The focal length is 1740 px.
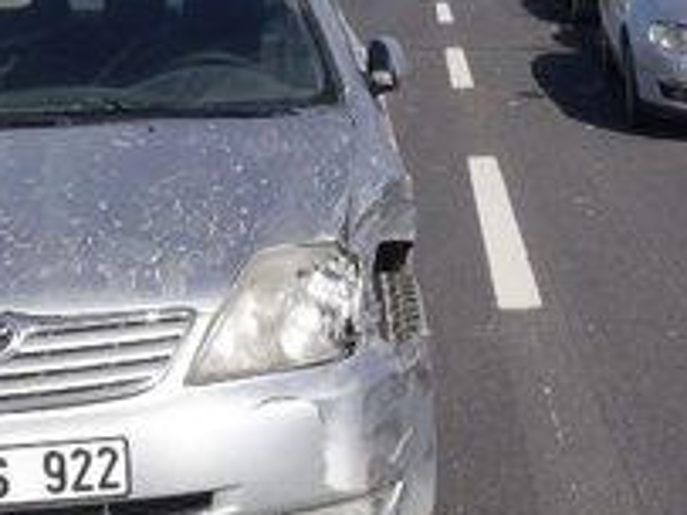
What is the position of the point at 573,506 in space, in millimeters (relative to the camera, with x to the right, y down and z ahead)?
(595, 643, 4484)

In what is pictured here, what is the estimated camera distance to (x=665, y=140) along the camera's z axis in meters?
10.7

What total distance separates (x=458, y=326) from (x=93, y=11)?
197 cm

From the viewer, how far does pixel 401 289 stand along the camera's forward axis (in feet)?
13.3

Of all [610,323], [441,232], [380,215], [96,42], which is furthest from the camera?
[441,232]

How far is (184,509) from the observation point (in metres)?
3.43

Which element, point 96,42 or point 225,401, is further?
point 96,42

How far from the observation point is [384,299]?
387 cm

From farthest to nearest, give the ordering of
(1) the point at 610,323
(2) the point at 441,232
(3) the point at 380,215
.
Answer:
(2) the point at 441,232, (1) the point at 610,323, (3) the point at 380,215

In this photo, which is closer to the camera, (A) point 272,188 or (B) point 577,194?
(A) point 272,188

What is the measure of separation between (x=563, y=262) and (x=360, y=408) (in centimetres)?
399

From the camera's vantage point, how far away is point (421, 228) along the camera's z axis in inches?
326

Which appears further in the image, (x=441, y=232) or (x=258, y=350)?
(x=441, y=232)

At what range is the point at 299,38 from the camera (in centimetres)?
492

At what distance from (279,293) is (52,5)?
6.14 feet

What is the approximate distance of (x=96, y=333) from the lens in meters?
3.45

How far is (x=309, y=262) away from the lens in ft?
11.9

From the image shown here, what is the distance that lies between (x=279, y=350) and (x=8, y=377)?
520 mm

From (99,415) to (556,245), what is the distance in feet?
15.1

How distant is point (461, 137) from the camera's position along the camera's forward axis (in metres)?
11.2

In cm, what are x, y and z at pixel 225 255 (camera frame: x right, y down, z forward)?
(-24, 0, 359)

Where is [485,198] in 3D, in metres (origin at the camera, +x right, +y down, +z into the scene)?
(0.74, -0.31, 9.02)

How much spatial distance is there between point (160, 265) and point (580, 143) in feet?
24.4
